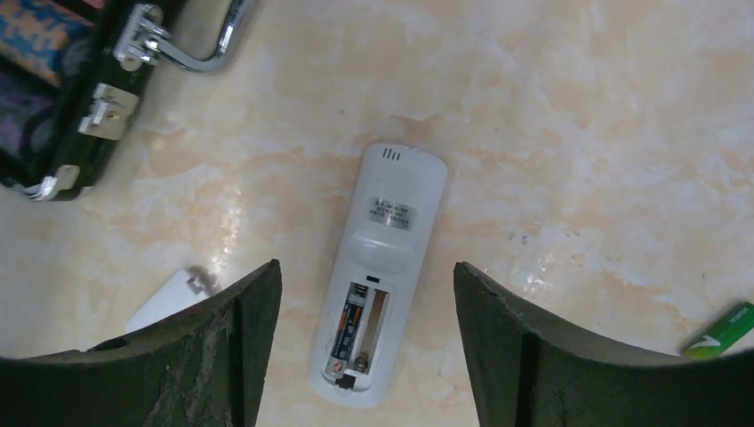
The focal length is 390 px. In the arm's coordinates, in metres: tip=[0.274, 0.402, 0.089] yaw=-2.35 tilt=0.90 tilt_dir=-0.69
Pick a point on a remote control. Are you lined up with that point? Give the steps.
Remote control: pixel (382, 276)
Where the gripper would land if lowered vertically: (379, 259)
Gap right in the image ≈ 0.001 m
Gap up in the image ≈ -0.008 m
Image right, in the arm's axes = (cos(yaw), sin(yaw)) = (cos(-2.35), sin(-2.35)) = (-0.703, -0.711)
Image up, in the arm's axes = (-sin(yaw), cos(yaw)) = (0.711, -0.703)
Move = gap right · image right + gap up · image up = 0.001 · (-0.703, -0.711) + (-0.008) · (0.711, -0.703) = (-0.006, 0.005) m
New position = tip + move = (0.274, 0.402) + (-0.006, 0.005) = (0.268, 0.407) m
Length of the move = √((-0.006)² + 0.005²) = 0.008 m
Lined up (within 0.02 m)? 0.008 < 0.02, so yes
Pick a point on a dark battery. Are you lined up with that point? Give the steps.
Dark battery: pixel (348, 330)
Where the gripper would land if lowered vertically: (379, 259)
Gap right in the image ≈ -0.016 m
Gap up in the image ≈ -0.037 m
Image right, in the arm's axes = (cos(yaw), sin(yaw)) = (cos(-2.35), sin(-2.35)) = (-0.703, -0.711)
Image up, in the arm's axes = (-sin(yaw), cos(yaw)) = (0.711, -0.703)
Move = gap right · image right + gap up · image up = -0.016 · (-0.703, -0.711) + (-0.037) · (0.711, -0.703) = (-0.015, 0.037) m
New position = tip + move = (0.274, 0.402) + (-0.015, 0.037) = (0.259, 0.439) m
Length of the move = √((-0.015)² + 0.037²) = 0.040 m
Lined up (within 0.02 m)? 0.040 ≥ 0.02, so no
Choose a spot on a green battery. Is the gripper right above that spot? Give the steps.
Green battery: pixel (722, 331)
Where the gripper would land if lowered vertically: (379, 259)
Gap right in the image ≈ 0.175 m
Gap up in the image ≈ -0.036 m
Image right, in the arm's axes = (cos(yaw), sin(yaw)) = (cos(-2.35), sin(-2.35)) = (-0.703, -0.711)
Image up, in the arm's axes = (-sin(yaw), cos(yaw)) = (0.711, -0.703)
Move = gap right · image right + gap up · image up = 0.175 · (-0.703, -0.711) + (-0.036) · (0.711, -0.703) = (-0.149, -0.099) m
New position = tip + move = (0.274, 0.402) + (-0.149, -0.099) = (0.125, 0.303) m
Length of the move = √((-0.149)² + (-0.099)²) = 0.179 m
Lined up (within 0.02 m)? 0.179 ≥ 0.02, so no
